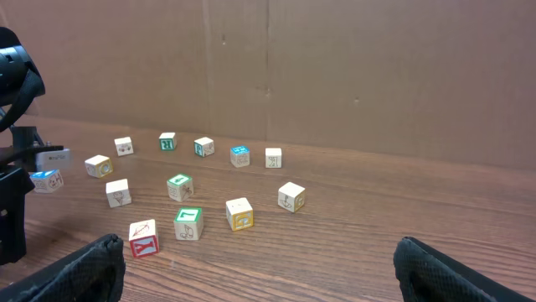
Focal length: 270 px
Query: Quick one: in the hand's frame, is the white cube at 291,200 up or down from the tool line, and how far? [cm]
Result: It's 16.3 centimeters down.
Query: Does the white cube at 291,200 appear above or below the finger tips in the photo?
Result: The white cube at 291,200 appears above the finger tips in the photo.
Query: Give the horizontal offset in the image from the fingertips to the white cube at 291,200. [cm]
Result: Something like 3.5 centimeters right.
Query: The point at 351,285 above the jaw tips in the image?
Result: No.
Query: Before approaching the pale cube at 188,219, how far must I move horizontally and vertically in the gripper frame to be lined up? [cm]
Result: You'd move 9.9 centimeters left and 15.2 centimeters down.
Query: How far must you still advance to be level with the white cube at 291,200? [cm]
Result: 26.3 centimeters in the pointing direction.
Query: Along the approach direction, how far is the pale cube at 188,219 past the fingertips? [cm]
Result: That'd be 20.4 centimeters.
